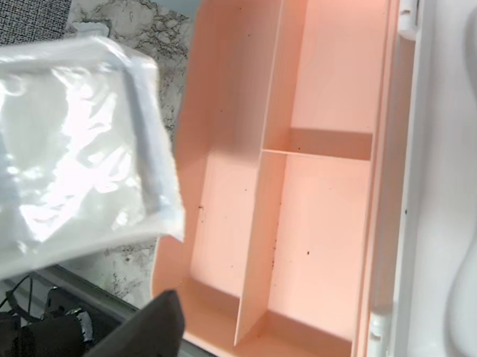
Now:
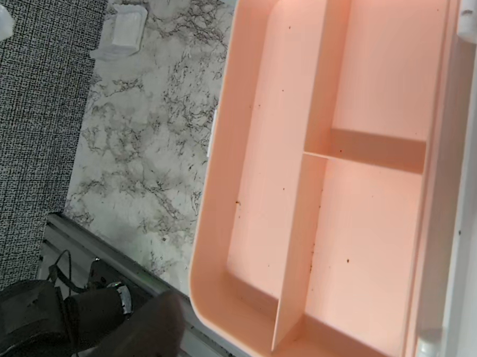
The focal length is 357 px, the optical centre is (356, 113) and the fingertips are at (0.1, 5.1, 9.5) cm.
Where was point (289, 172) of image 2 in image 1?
[250, 172]
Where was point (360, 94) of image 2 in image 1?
[315, 93]
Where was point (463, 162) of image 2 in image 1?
[407, 150]
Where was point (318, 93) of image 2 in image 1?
[276, 95]
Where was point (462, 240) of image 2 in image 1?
[409, 220]
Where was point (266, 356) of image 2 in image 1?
[229, 351]
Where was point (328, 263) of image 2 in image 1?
[288, 258]
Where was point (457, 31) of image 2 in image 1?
[397, 29]
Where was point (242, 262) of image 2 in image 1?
[205, 265]
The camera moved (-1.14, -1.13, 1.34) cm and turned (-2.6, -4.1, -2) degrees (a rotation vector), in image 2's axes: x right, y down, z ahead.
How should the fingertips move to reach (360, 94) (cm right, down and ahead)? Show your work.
Same point in image 1: (315, 93)
Lens distortion: small
Corrected for the turn = (315, 93) rotated by (2.6, 4.1, 2) degrees = (342, 76)
Parallax in x = 342 - 360 = -18 px
Pixels from centre = 342 - 356 = -14 px
Depth = (focal length * move right - pixels from centre * move ahead) / parallax = (357 * (-1.14) - (-14) * 1.34) / (-18) = (-406.98 - (-18.76)) / (-18) = -388.22 / (-18) = 21.6 cm
Right of the camera = (x - centre x) * depth / focal length = (360 - 356) * 21.6 / 357 = 0.2 cm
Down from the camera = (y - centre y) * depth / focal length = (94 - 113) * 21.6 / 357 = -1.1 cm
From the fingertips = (right, down, depth) - fingertips = (0.2, -1.1, 21.6) - (0.1, 5.1, 9.5) = (0.1, -6.2, 12.1) cm
Between the fingers? no
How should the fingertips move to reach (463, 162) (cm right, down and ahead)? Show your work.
Same point in image 1: (407, 150)
Lens distortion: small
Corrected for the turn = (407, 150) rotated by (2.6, 4.1, 2) degrees = (432, 136)
Parallax in x = 432 - 463 = -31 px
Pixels from centre = 432 - 356 = 76 px
Depth = (focal length * move right - pixels from centre * move ahead) / parallax = (357 * (-1.14) - 76 * 1.34) / (-31) = (-406.98 - 101.84) / (-31) = -508.82 / (-31) = 16.4 cm
Right of the camera: about 4.9 cm
Down from the camera: about 2.1 cm
From the fingertips = (right, down, depth) - fingertips = (4.9, 2.1, 16.4) - (0.1, 5.1, 9.5) = (4.8, -3.0, 6.9) cm
Between the fingers? no
